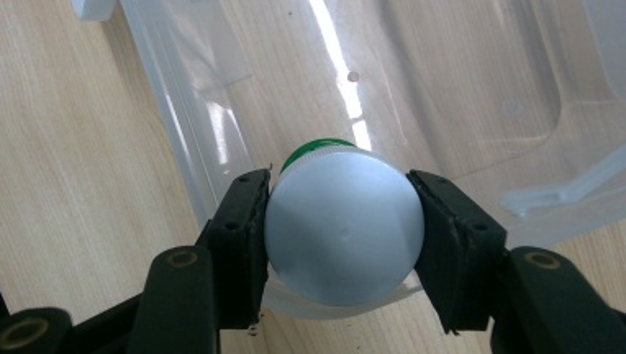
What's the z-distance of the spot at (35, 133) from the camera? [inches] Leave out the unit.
7.6

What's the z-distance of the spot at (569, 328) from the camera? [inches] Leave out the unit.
2.0

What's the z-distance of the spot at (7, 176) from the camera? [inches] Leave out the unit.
7.6

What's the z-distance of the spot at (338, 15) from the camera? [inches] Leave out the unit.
7.7

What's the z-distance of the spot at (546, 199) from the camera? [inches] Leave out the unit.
4.2

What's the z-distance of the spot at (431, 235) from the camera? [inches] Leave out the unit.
3.3

